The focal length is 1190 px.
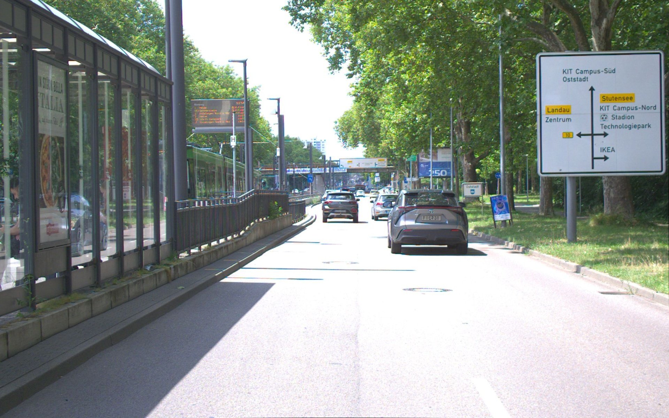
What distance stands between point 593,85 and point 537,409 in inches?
932

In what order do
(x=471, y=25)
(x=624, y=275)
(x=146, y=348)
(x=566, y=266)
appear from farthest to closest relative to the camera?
1. (x=471, y=25)
2. (x=566, y=266)
3. (x=624, y=275)
4. (x=146, y=348)

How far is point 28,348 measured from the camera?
388 inches

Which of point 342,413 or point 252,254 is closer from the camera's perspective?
point 342,413

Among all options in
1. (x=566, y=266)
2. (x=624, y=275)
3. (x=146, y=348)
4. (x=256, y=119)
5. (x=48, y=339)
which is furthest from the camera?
(x=256, y=119)

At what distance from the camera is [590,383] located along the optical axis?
962 cm

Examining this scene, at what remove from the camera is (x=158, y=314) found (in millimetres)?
13289

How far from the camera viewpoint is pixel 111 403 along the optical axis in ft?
27.4

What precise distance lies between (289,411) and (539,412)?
1.74 meters

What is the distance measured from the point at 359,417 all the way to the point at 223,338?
14.3 ft

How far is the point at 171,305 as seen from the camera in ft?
46.5

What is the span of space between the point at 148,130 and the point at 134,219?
173cm

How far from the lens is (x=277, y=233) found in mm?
35951

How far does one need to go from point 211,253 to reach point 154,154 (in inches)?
188

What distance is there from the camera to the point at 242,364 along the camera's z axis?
1029cm

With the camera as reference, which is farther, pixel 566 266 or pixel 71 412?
pixel 566 266

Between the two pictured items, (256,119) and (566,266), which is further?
(256,119)

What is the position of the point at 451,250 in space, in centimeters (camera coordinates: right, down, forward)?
(306, 116, 3073)

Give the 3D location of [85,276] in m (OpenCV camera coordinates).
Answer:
(-2.64, 0.76, 12.77)

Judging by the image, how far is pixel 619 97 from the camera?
31.0 m

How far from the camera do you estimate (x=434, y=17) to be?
43.3 m

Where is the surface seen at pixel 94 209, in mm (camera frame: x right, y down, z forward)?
(-2633, 54, 13203)

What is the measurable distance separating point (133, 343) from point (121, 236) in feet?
12.9
